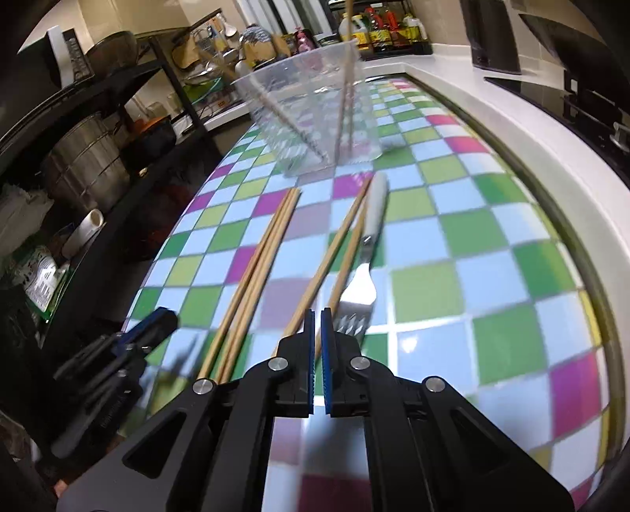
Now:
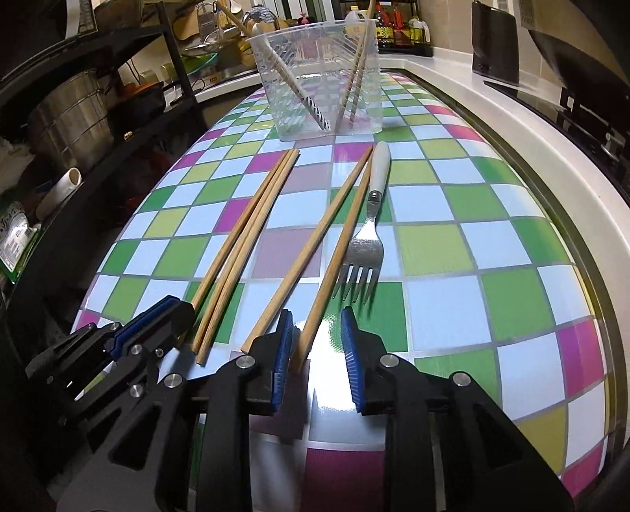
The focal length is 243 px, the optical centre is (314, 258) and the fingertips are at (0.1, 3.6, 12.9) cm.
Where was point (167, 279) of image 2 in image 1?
[189, 327]
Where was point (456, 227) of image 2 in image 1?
[451, 266]
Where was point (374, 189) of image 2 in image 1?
[367, 233]
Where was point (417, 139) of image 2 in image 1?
[417, 160]
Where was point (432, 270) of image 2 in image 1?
[423, 316]
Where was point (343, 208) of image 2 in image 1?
[339, 254]
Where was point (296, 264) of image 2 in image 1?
[295, 315]
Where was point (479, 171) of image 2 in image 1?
[479, 192]
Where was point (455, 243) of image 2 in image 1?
[449, 285]
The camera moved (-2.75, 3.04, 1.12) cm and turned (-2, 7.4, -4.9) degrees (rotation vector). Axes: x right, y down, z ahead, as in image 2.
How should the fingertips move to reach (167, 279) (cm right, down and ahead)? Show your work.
Match in image 1: (189, 327)
Lens distortion: too large to triangulate
Estimated depth ~ 17.5 cm
Right of the camera ~ -12.3 cm
Down from the camera ~ 1.7 cm
Offset = (right, down, depth) - fingertips = (-12.3, 1.7, 17.5) - (0.1, 3.6, 12.9) = (-12.4, -1.9, 4.6) cm
If I closed now, would that point be between the fingertips? no
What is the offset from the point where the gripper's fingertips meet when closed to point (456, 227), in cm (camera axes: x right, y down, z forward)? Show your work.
Match in image 1: (451, 266)
Lens distortion: too large to triangulate
Estimated depth ~ 15.7 cm
Right of the camera ~ 10.5 cm
Down from the camera ~ -2.3 cm
Offset = (right, down, depth) - fingertips = (10.5, -2.3, 15.7) - (0.1, 3.6, 12.9) = (10.4, -5.9, 2.8) cm
If I closed now, would that point be between the fingertips? no
